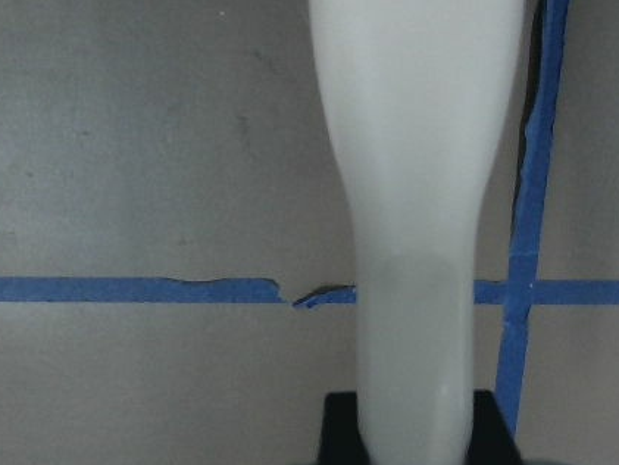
**Question:** From where the camera sits, does point 557,100 lie nearer than point 535,393?
**Answer:** Yes.

**Question:** camera to point 285,178 distance pls
Answer in a sentence.
**Answer:** From the lens, point 285,178 is about 21.9 cm away.

**Question:** Straight-line distance, point 535,393 to point 285,178? Answer in a sentence.
**Answer:** The 3D distance between point 535,393 and point 285,178 comes to 12.4 cm.

**Question:** Measure how far point 557,100 and point 49,40 are from each other. Answer in a sentence.
**Answer:** A straight line from point 557,100 to point 49,40 would be 15.3 cm long.

